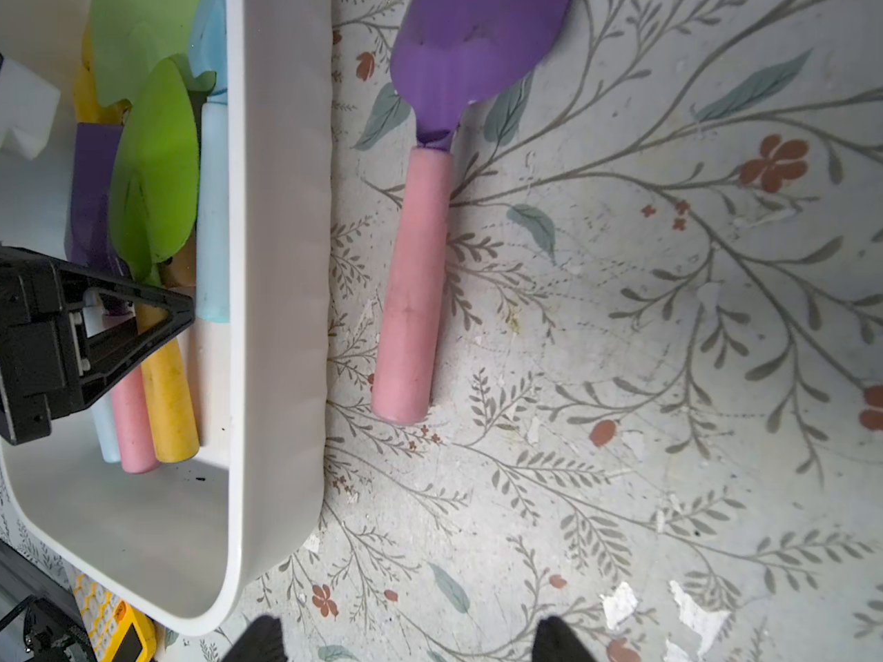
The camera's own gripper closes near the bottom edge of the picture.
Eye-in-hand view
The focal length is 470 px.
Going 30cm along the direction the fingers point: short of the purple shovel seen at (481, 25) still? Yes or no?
no
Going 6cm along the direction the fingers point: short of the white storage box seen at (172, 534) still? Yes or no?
yes
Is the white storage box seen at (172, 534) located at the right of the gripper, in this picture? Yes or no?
no
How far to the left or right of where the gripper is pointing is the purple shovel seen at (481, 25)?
right 2cm
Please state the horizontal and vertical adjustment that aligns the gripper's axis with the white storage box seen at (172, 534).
left 14cm, down 11cm
